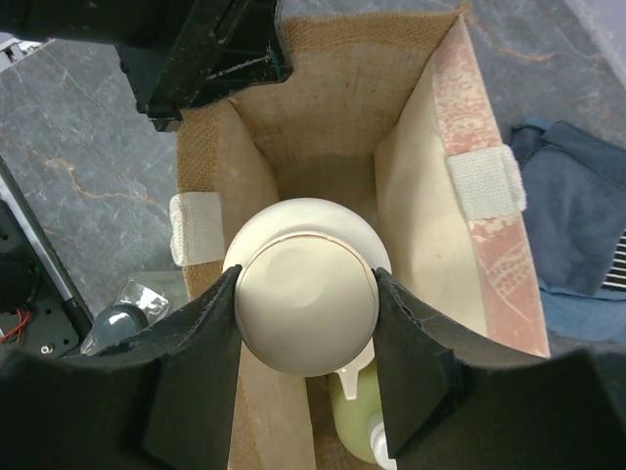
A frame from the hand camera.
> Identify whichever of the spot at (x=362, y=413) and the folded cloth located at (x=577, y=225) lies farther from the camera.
The folded cloth located at (x=577, y=225)
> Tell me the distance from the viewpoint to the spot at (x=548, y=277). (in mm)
409 mm
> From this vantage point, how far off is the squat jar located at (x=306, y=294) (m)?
0.125 m
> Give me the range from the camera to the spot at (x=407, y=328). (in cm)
9.0 cm
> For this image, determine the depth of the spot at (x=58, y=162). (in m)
0.454 m
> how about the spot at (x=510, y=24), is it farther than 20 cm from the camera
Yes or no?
Yes
